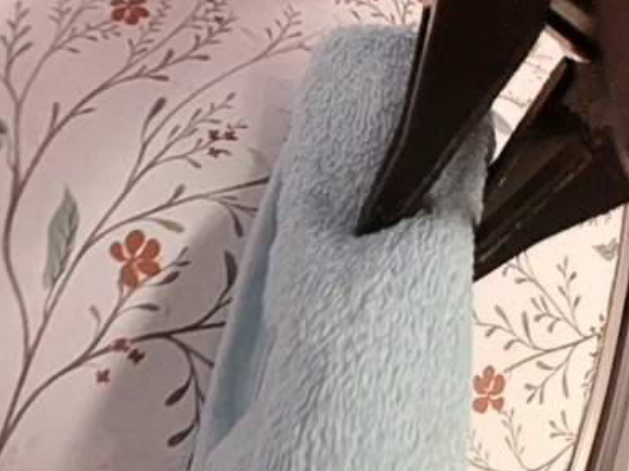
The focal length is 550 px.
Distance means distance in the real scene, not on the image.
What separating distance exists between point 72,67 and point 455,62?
115 millimetres

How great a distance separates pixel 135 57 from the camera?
0.547ft

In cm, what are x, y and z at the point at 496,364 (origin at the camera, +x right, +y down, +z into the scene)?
(6.9, 4.7, 19.7)

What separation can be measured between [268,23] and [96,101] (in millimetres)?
74

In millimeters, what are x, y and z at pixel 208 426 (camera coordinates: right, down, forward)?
(-27, 48, 133)

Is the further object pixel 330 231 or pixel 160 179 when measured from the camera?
pixel 160 179

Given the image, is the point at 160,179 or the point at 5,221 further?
the point at 160,179

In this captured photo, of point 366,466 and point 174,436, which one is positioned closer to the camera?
point 366,466

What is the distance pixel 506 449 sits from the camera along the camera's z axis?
0.187m

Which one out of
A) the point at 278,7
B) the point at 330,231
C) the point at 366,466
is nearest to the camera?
the point at 366,466

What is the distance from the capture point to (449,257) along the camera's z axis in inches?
4.80

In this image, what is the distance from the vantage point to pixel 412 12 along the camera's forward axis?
24.0cm

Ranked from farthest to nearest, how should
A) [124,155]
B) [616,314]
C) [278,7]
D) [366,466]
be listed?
[616,314] → [278,7] → [124,155] → [366,466]

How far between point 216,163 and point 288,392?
0.286 feet

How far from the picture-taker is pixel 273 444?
0.097m

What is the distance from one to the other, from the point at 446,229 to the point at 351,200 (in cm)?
2.4

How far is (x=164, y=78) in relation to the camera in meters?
0.169

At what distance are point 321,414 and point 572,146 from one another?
0.254ft

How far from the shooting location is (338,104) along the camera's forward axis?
0.148 meters

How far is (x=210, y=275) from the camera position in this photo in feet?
0.510

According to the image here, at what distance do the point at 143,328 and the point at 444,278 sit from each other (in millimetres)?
79

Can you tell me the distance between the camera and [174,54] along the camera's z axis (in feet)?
0.570

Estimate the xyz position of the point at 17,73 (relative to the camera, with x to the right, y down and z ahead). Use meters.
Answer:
(-0.088, -0.051, 0.146)
